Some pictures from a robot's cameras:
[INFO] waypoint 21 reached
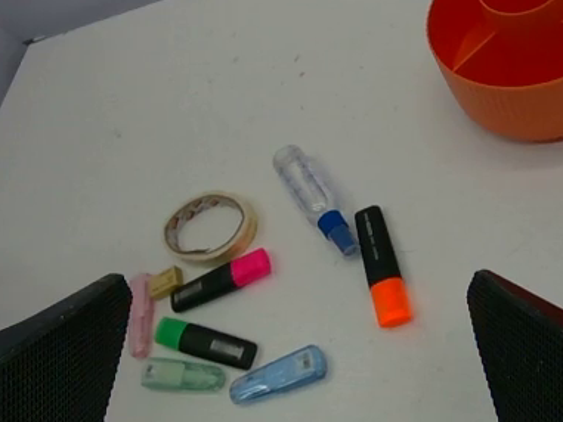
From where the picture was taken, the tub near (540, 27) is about 39 cm away.
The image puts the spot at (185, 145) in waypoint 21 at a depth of 67 cm.
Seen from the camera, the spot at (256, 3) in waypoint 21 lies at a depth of 73 cm.
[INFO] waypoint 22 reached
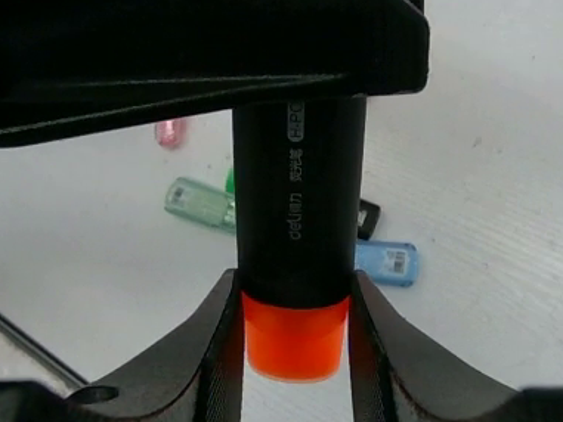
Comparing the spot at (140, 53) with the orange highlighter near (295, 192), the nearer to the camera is the spot at (140, 53).
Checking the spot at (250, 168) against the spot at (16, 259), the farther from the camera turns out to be the spot at (16, 259).
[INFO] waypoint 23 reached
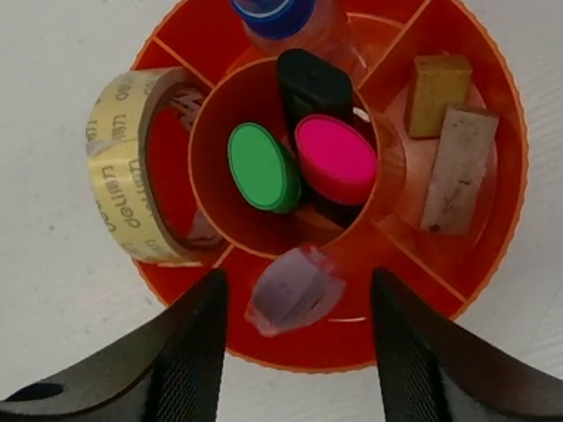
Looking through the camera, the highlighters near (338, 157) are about 17 cm away.
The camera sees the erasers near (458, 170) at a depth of 23 cm.
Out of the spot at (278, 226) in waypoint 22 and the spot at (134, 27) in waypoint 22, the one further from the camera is the spot at (278, 226) in waypoint 22.
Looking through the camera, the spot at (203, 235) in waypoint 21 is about 59 cm away.
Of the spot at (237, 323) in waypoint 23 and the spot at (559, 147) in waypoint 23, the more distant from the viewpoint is the spot at (559, 147) in waypoint 23.
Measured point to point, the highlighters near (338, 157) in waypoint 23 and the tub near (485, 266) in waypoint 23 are 7 cm apart.
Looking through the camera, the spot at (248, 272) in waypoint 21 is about 52 cm away.
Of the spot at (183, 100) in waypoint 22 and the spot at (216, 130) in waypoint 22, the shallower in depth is the spot at (183, 100) in waypoint 22.
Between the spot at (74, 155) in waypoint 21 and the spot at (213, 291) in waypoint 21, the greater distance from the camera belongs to the spot at (74, 155) in waypoint 21.
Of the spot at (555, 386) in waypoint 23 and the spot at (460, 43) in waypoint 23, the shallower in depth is the spot at (555, 386) in waypoint 23.
